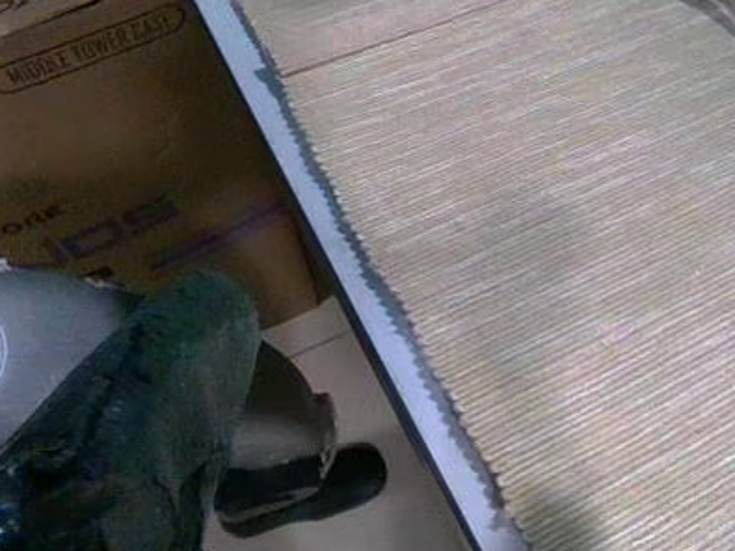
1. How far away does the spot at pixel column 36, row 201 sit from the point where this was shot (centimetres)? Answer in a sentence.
The distance from the camera to the spot at pixel column 36, row 201 is 60.4 centimetres.
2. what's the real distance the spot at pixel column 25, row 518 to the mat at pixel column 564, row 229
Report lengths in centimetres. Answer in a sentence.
The mat at pixel column 564, row 229 lies at a distance from the spot at pixel column 25, row 518 of about 14.1 centimetres.
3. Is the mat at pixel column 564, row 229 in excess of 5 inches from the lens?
yes
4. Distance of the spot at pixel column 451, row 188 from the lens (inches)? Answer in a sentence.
From the lens, the spot at pixel column 451, row 188 is about 7.4 inches away.
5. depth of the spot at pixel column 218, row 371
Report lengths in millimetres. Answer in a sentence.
From the viewpoint of this photo, the spot at pixel column 218, row 371 is 91 millimetres away.
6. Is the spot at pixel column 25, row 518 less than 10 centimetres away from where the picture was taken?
yes
